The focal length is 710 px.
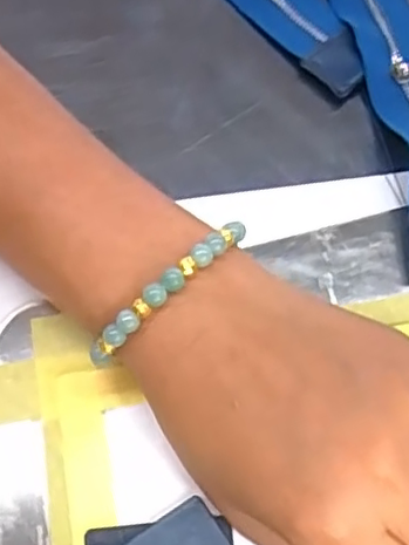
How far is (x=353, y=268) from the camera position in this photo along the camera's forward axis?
0.938 feet

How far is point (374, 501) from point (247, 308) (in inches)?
2.66

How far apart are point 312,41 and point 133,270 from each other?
6.20 inches

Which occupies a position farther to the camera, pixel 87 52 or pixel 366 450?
pixel 87 52

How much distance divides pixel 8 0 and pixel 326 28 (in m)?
0.146

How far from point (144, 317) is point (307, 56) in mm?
157

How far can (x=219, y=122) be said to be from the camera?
1.025 ft

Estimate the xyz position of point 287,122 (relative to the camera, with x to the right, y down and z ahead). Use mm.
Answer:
(36, -65, 316)

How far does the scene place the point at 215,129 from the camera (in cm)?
31.0

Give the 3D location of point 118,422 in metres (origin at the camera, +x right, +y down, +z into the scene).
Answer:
(-0.032, 0.056, 0.262)

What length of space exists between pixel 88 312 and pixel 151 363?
2.7 centimetres

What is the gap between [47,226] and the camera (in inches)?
9.32

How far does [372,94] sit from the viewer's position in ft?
1.034

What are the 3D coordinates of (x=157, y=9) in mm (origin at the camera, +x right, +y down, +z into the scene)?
(-22, -120, 331)

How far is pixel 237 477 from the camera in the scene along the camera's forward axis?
0.207 meters

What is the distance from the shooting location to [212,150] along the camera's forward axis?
30.5 centimetres

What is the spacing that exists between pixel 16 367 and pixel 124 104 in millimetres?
125

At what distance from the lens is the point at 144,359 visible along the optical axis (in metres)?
0.231

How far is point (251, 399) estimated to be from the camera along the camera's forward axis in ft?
0.690
